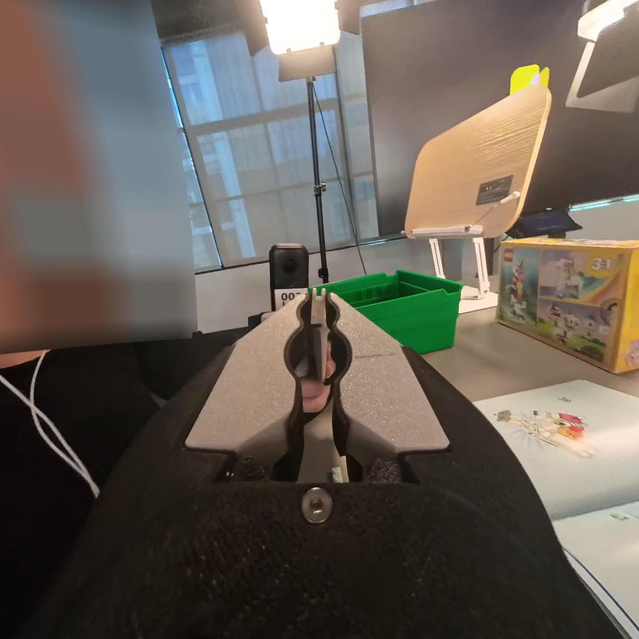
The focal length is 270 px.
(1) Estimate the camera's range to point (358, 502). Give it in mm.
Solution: It's 50 mm away.
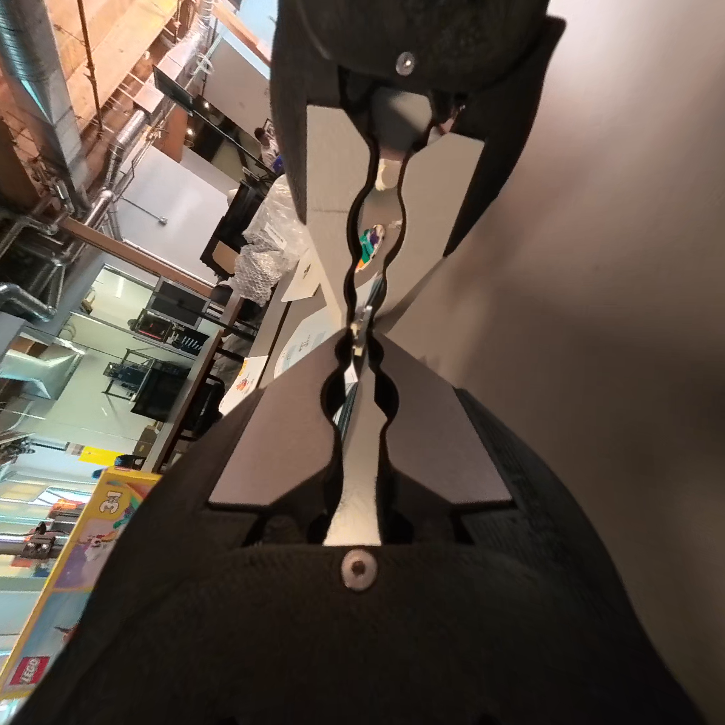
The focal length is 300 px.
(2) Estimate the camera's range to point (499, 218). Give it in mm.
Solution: It's 209 mm away.
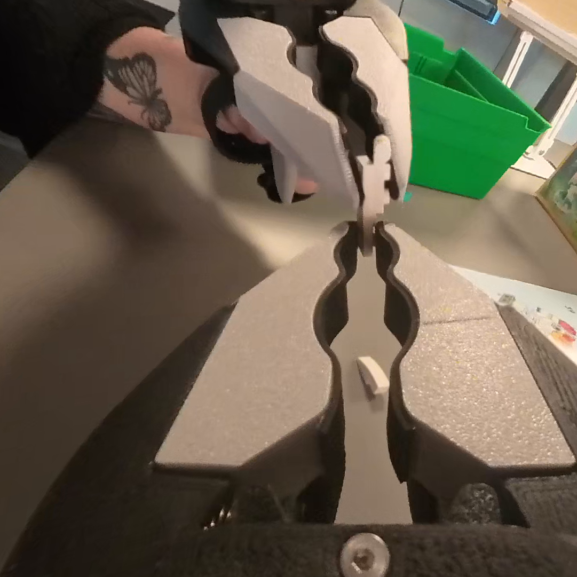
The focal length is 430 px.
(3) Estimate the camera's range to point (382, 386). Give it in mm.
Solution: It's 223 mm away.
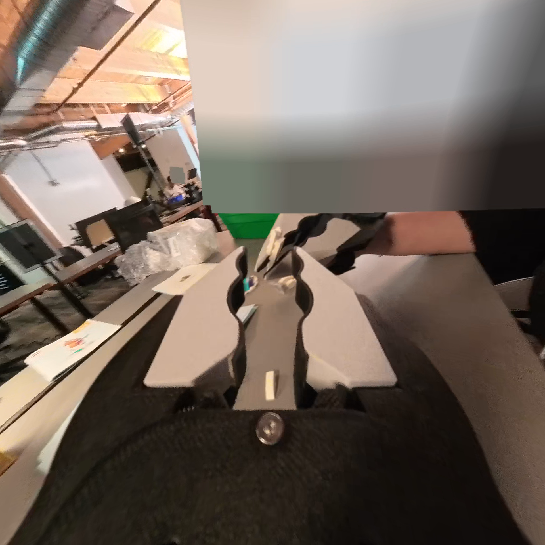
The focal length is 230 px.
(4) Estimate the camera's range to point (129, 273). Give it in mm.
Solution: It's 625 mm away.
